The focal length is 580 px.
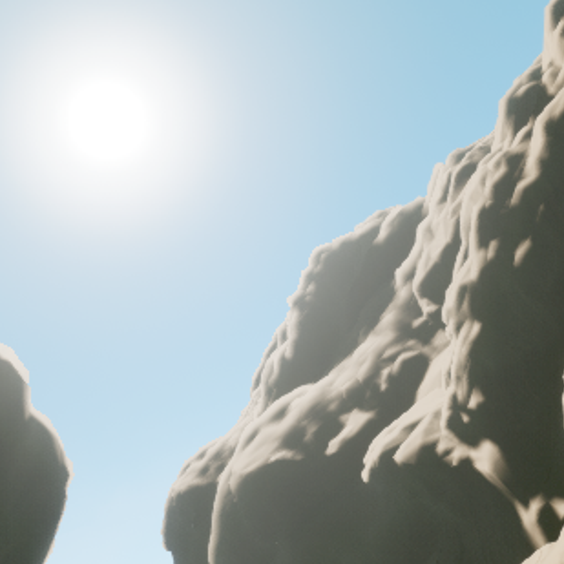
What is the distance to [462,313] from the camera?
136ft

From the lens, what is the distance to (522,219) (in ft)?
122

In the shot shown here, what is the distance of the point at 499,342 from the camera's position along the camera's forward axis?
38.4 m

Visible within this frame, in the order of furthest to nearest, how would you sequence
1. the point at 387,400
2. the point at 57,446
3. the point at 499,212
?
the point at 387,400
the point at 499,212
the point at 57,446

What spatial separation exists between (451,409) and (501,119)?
2289cm

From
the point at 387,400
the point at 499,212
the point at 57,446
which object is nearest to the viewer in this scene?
the point at 57,446

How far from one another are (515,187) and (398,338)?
30.6 metres

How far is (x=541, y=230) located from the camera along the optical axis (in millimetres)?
35221

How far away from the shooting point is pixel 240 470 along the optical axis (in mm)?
69224

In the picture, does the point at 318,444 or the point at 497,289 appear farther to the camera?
the point at 318,444

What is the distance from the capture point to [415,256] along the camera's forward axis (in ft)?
230

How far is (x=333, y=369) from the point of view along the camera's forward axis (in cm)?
7483

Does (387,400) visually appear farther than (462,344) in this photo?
Yes

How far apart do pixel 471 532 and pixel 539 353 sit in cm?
1385

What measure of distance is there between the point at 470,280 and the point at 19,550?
3244 cm

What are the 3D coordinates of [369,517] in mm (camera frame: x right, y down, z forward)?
(8183, 21615, 51076)

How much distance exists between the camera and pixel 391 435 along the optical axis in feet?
155

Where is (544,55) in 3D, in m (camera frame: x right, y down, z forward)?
(19.81, -16.82, 42.19)

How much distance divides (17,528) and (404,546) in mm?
28791

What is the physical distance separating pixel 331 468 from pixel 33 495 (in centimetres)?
3070

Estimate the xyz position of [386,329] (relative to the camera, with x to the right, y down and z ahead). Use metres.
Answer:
(12.98, 5.90, 69.20)

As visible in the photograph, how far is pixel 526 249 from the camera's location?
35746 mm

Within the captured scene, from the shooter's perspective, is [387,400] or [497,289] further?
[387,400]
